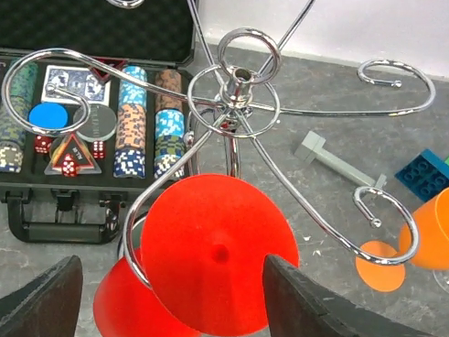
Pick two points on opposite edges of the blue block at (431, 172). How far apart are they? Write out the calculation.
Actual size ≈ 6.4 cm
Opposite edges: (414, 192), (442, 160)
Apparent size = sqrt((442 - 414)^2 + (192 - 160)^2) = 43 px
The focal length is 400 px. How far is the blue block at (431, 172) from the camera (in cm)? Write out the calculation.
Depth = focal length * actual size / apparent size = 400 * 6.4 / 43 = 59.5 cm
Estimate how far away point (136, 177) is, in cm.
50.5
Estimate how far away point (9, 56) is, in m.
0.56
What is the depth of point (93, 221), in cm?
52.5
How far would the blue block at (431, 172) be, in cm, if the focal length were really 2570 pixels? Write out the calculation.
Depth = focal length * actual size / apparent size = 2570 * 6.4 / 43 = 382.5 cm
